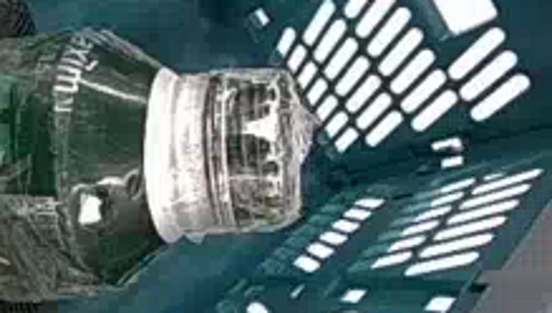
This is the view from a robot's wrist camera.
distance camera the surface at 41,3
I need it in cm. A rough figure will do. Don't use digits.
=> Thirty-four centimetres
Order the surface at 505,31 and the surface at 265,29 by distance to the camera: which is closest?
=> The surface at 505,31
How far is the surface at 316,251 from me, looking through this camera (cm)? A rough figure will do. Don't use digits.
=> Thirty-four centimetres
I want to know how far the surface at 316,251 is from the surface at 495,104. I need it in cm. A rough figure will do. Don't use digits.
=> Thirteen centimetres
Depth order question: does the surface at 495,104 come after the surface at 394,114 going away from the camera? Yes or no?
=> No
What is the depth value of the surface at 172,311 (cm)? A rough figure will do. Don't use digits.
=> Thirty-six centimetres
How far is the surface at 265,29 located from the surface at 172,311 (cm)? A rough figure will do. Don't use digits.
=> Twenty-one centimetres
